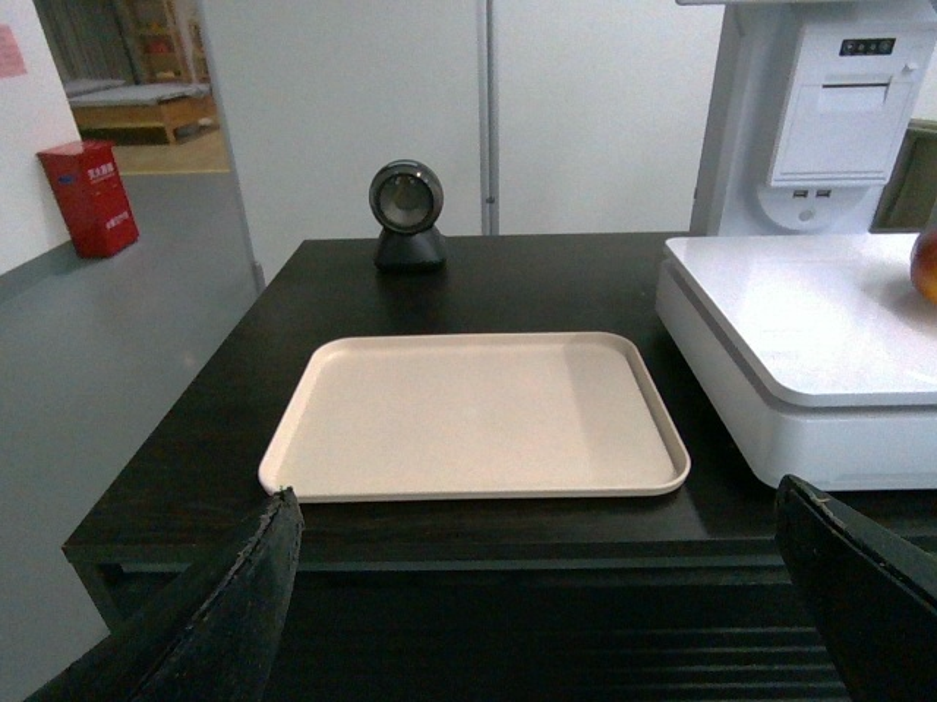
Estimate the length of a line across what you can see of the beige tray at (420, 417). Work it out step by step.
True size ≈ 30.4 cm
Endpoints: (282, 420), (667, 412)
Size in the image = √((667 − 282)² + (420 − 412)²) = 385 px
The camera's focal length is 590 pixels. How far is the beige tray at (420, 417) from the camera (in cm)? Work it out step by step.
Distance from the camera = focal length × true size / size in the image = 590 × 30.4 / 385 = 46.6 cm
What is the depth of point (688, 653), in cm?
39.6
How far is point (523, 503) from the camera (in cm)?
40.1
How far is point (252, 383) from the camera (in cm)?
53.8
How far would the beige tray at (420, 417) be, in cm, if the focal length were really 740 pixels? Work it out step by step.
Distance from the camera = focal length × true size / size in the image = 740 × 30.4 / 385 = 58.4 cm
